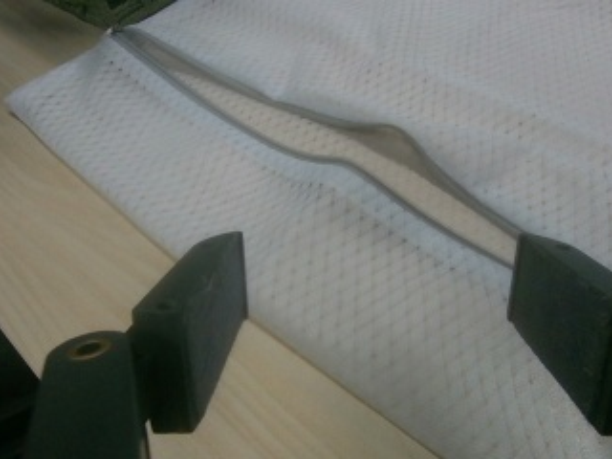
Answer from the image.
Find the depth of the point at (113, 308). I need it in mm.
~184 millimeters
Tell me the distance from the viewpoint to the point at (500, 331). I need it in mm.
~149 millimeters
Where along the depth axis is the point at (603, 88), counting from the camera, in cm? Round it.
~21 centimeters
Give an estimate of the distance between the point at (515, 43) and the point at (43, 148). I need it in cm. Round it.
~28 centimeters
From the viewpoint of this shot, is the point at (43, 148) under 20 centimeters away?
No
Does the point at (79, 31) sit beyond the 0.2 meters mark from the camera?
Yes
